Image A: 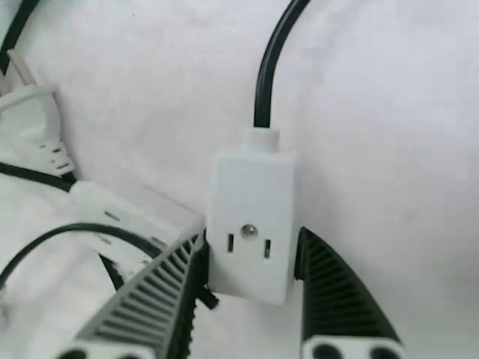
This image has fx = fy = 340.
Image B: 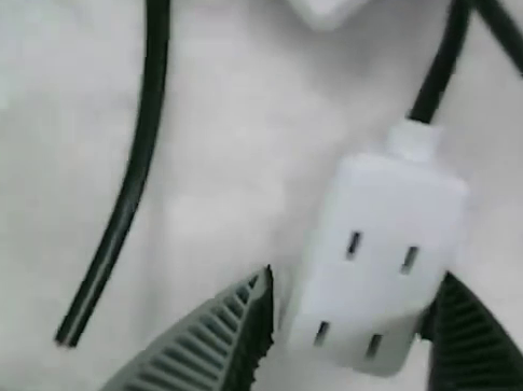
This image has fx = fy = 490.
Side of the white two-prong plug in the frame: right.
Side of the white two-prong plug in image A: left.
